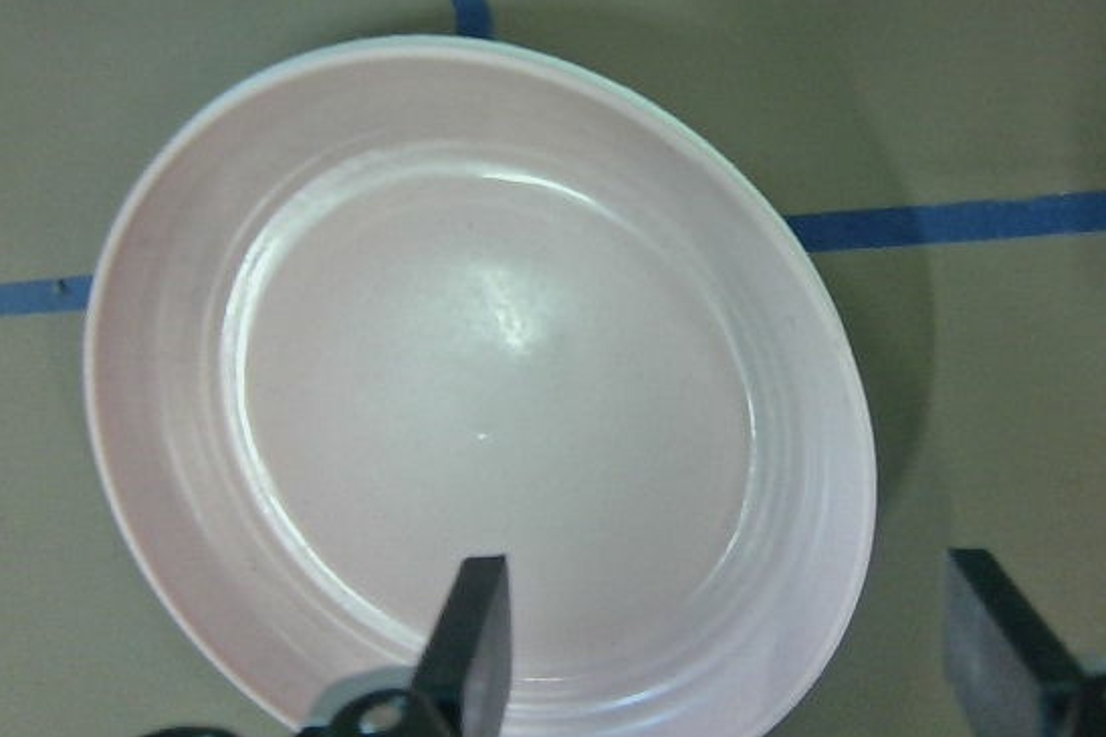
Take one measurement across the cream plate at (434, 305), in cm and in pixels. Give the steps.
Actual span ≈ 19.7 cm
Edges: (87, 388), (860, 388)
Apparent span = 860 − 87 = 773 px
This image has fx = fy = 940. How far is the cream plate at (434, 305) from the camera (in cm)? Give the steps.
Distance from the camera = focal length × actual span ÷ apparent span = 940 × 19.7 ÷ 773 = 24.0 cm
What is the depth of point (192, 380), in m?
0.256
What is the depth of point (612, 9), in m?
0.225
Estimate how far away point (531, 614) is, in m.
0.270
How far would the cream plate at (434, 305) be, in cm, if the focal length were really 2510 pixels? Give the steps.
Distance from the camera = focal length × actual span ÷ apparent span = 2510 × 19.7 ÷ 773 = 64.0 cm
